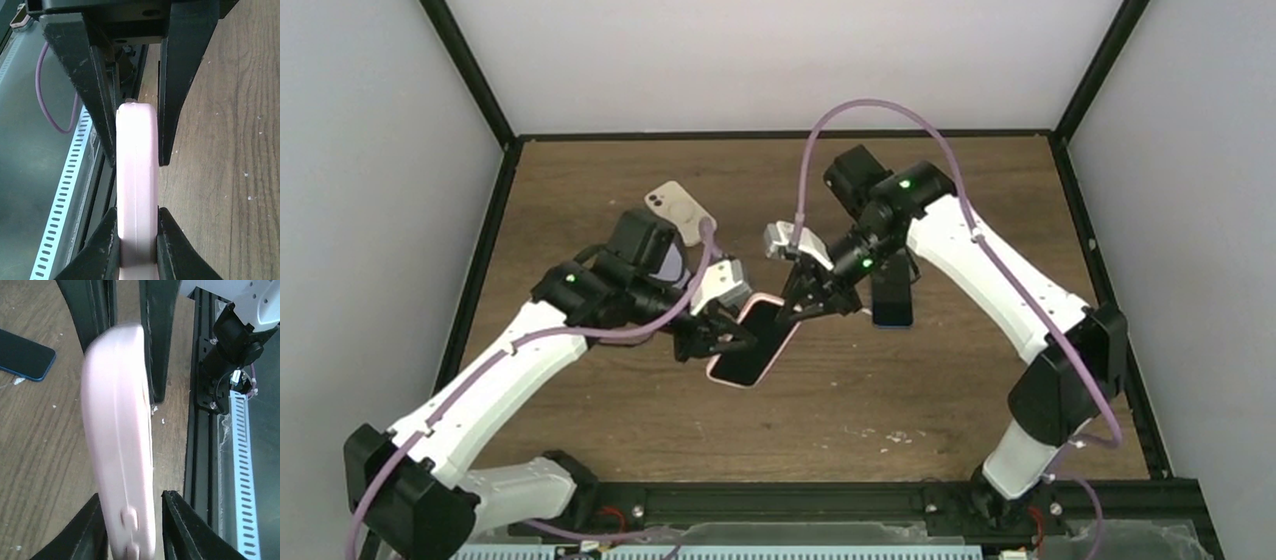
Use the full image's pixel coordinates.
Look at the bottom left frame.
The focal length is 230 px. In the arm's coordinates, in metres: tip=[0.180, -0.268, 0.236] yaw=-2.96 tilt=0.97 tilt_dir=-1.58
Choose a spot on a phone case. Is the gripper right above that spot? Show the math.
Phone case: pixel (120, 437)
Going straight down, the gripper lands at: (87, 534)
Gap right in the picture: about -0.019 m, ignoring height (the point only appears right of the landing spot because of the viewpoint)
Gap up in the picture: about 0.001 m
Picture right, in the arm's axes = (cos(yaw), sin(yaw)) = (cos(-2.96), sin(-2.96)) = (-0.984, -0.181)
Picture up, in the arm's axes = (-sin(yaw), cos(yaw)) = (0.181, -0.984)
Move = gap right * picture right + gap up * picture up = -0.019 * (-0.984, -0.181) + 0.001 * (0.181, -0.984) = (0.019, 0.002) m
Target = tip + move = (0.180, -0.268) + (0.019, 0.002) = (0.199, -0.266) m
Length of the move = sqrt(0.019^2 + 0.002^2) = 0.019 m
Lined up (within 0.02 m)? 0.019 < 0.02, so yes
